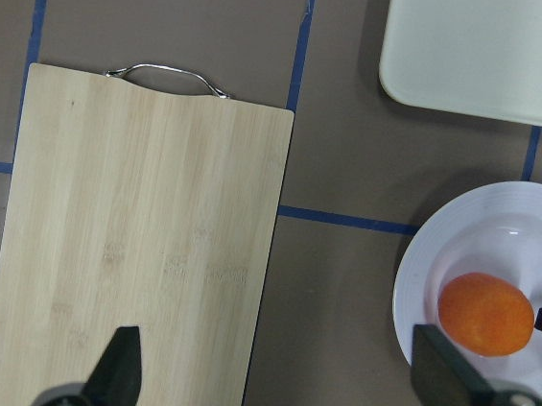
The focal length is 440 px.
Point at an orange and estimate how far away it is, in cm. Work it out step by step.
Location: (485, 312)
Edge pixels: (472, 350), (499, 278)
Apparent span = √((499 − 472)² + (350 − 278)²) = 77 px
Physical span ≈ 6.9 cm
Distance = focal length × physical span ÷ apparent span = 440 × 6.9 ÷ 77 = 39.4 cm
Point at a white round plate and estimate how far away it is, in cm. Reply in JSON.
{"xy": [487, 232], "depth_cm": 42.3}
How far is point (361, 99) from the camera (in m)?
0.42
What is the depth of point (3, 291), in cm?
40.6
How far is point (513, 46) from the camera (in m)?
0.42
